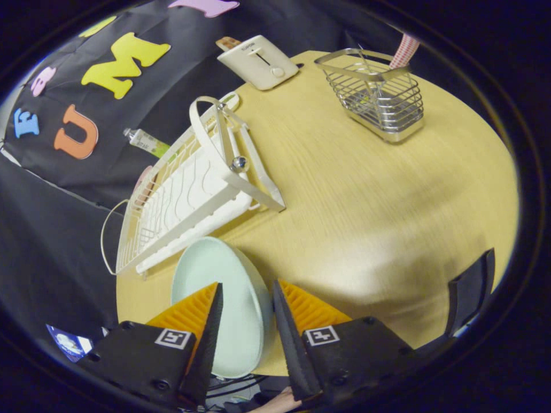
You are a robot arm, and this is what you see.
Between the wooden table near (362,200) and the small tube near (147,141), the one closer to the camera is the wooden table.
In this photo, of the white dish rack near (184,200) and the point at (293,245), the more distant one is the white dish rack near (184,200).
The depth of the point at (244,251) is 208 millimetres.
